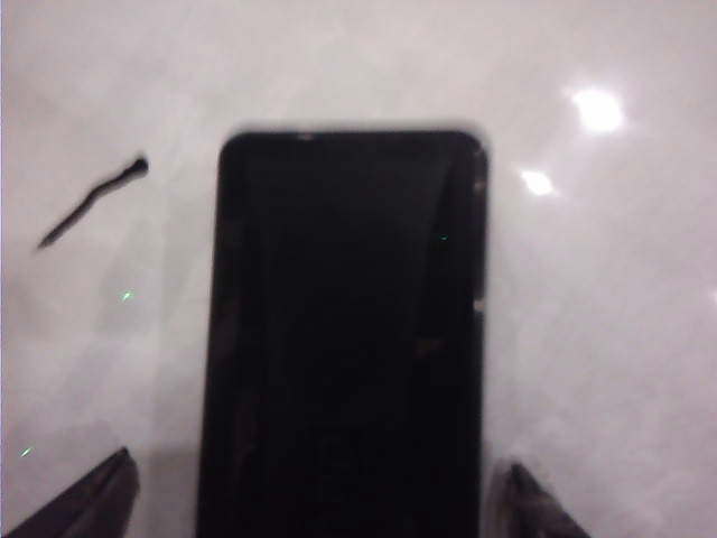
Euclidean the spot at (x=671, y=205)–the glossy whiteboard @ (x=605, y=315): 26 mm
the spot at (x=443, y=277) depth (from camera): 107 mm
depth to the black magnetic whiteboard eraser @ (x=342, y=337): 107 mm
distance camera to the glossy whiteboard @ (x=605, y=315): 107 mm
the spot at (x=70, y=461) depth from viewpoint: 129 mm
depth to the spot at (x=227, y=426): 110 mm
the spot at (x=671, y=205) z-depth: 106 mm
